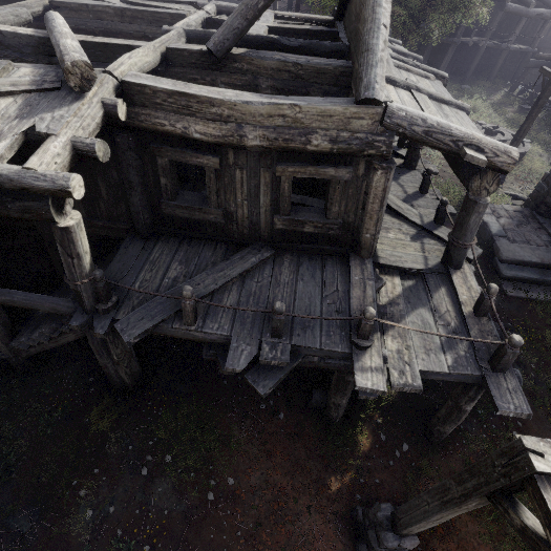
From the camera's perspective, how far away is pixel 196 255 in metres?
7.04

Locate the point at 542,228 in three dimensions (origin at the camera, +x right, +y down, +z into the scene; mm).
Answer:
(10058, -1822, 13176)

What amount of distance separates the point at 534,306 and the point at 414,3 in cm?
1538

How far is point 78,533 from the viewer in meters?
5.96

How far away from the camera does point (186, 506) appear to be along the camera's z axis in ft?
21.3

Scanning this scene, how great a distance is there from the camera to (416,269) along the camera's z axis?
7.45 m

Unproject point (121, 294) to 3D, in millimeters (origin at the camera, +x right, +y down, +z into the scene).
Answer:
(-2881, 343, 6133)

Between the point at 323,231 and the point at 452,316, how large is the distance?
2.98 m

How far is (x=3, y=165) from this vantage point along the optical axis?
4035mm

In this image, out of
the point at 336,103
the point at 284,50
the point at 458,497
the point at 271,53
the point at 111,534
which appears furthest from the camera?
the point at 284,50

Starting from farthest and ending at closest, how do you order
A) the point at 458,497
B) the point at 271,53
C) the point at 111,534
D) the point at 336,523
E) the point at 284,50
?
the point at 284,50 → the point at 271,53 → the point at 336,523 → the point at 111,534 → the point at 458,497

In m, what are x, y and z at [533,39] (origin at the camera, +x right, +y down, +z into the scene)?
(19.74, -18.16, 26.01)

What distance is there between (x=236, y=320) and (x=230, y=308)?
1.69 ft

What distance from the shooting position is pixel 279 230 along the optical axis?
23.2 ft

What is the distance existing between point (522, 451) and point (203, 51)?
27.6ft

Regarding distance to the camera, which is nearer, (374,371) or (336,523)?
(374,371)

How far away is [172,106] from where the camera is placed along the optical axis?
5.52 meters

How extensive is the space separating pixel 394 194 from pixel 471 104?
1902cm

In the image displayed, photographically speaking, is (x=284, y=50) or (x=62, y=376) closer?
(x=62, y=376)

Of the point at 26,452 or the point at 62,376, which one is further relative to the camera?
the point at 62,376

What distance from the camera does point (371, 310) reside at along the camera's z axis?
5.52m

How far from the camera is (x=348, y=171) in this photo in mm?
5954

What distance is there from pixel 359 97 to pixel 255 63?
3122mm
